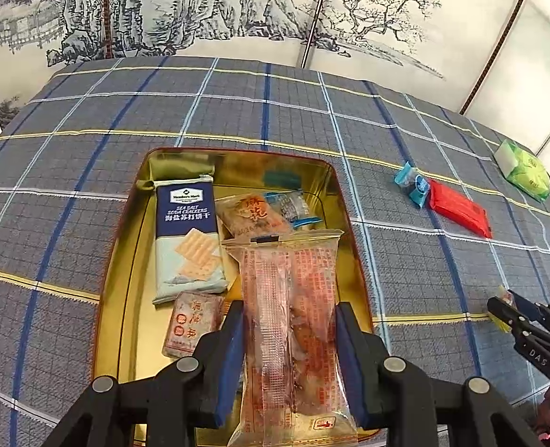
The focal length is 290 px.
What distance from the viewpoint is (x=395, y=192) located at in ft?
1.116

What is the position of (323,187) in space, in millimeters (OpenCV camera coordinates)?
(48, -36, 286)

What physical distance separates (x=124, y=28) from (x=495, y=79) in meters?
1.003

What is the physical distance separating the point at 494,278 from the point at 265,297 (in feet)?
1.091

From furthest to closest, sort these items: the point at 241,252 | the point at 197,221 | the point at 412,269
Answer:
the point at 412,269 → the point at 197,221 → the point at 241,252

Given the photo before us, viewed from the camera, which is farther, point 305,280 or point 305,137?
point 305,137

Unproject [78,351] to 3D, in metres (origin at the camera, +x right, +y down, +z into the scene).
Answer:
(-0.155, 0.096, 0.172)

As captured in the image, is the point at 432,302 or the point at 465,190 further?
the point at 465,190

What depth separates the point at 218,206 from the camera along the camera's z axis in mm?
265

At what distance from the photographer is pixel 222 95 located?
1.364 ft

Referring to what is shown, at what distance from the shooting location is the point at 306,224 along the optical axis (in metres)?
0.262

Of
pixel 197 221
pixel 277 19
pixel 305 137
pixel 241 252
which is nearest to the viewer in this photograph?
pixel 241 252

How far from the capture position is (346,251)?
223mm

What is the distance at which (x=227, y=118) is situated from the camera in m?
0.375

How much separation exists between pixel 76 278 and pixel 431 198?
404 millimetres

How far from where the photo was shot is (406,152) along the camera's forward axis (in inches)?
15.77

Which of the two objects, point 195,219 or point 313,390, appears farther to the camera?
point 195,219

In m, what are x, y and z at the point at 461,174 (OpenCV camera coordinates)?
(0.310, -0.085, 0.408)

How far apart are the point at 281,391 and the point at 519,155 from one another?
24.48 inches

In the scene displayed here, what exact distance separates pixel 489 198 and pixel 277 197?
1.227 ft

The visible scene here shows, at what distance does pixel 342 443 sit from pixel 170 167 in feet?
0.844

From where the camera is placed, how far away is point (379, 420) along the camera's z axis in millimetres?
57

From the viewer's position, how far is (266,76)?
485 mm
